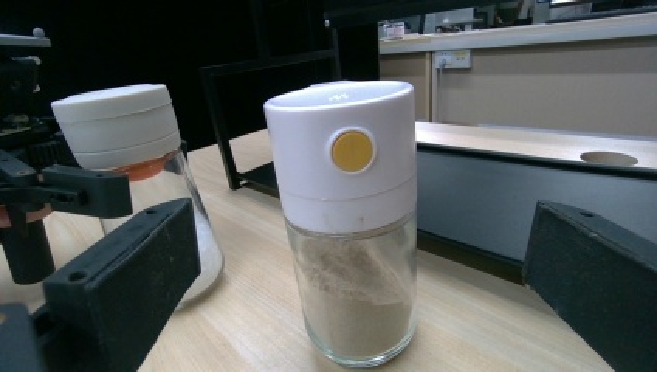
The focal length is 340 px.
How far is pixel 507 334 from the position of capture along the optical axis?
0.594ft

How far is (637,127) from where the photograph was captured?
4.041ft

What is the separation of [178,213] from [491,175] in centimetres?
34.5

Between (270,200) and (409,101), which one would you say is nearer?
(409,101)

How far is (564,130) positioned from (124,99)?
163.9 cm

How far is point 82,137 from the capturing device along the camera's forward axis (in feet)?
0.576

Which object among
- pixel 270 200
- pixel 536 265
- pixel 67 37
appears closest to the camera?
pixel 536 265

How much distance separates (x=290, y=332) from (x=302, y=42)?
1.183 m

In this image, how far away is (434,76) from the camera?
5.390 feet

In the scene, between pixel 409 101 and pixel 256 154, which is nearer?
pixel 409 101

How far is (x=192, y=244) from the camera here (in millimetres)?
90

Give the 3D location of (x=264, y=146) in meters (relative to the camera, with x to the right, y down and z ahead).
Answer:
(-0.109, -0.071, 0.585)

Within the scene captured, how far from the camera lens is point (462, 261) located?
0.801 feet

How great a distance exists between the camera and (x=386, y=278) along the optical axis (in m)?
0.151

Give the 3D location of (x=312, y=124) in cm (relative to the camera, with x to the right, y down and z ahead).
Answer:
(-0.5, -2.2, 12.1)

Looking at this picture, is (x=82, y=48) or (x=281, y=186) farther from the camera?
(x=82, y=48)

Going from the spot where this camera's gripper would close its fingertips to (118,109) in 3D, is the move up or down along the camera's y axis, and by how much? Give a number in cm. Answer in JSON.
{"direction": "up", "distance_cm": 4.9}

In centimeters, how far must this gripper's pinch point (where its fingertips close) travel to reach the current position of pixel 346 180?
1.8

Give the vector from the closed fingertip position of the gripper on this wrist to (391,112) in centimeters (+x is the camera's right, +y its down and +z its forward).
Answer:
(1.4, -3.6, 1.0)

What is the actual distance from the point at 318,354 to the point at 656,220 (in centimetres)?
26.9

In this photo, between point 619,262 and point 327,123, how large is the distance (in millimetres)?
87

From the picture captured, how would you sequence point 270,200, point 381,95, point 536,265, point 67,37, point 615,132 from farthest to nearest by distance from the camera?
point 615,132 → point 67,37 → point 270,200 → point 381,95 → point 536,265

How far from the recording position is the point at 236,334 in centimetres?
20.3

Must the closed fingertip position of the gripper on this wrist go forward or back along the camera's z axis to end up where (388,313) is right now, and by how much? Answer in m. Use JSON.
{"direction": "forward", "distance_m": 0.046}

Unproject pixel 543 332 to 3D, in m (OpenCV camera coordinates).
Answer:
(0.116, 0.078, 0.179)

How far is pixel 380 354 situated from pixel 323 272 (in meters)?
0.057

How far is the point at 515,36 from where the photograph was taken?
136.1cm
